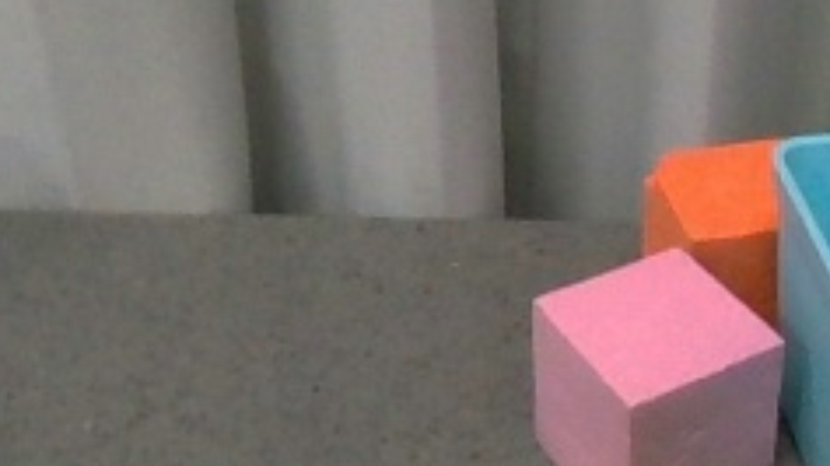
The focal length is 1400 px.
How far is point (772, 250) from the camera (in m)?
0.493
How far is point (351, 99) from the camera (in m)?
0.593
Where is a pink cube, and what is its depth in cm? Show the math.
Pixel: (653, 366)
Endpoints: (537, 366), (782, 366)
Size in the image = 782 − 537 = 245 px
Actual size ≈ 7.9 cm
Distance from the camera = focal length × actual size / size in the image = 1400 × 7.9 / 245 = 45.1 cm
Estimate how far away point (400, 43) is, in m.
0.569
